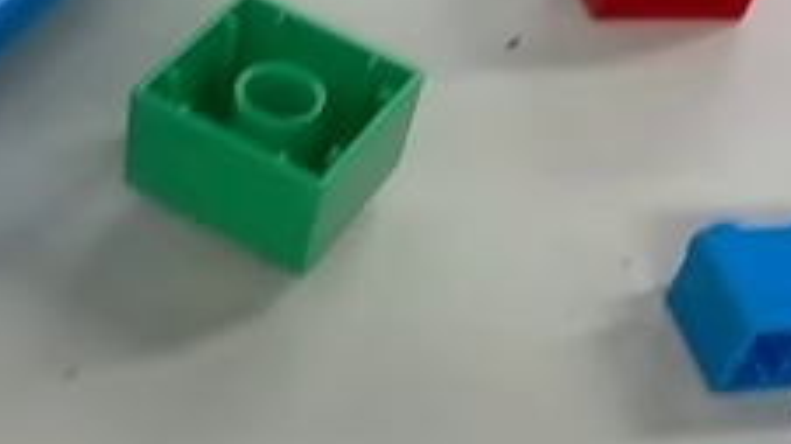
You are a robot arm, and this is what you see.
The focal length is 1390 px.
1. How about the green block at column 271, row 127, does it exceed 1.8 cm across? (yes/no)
yes
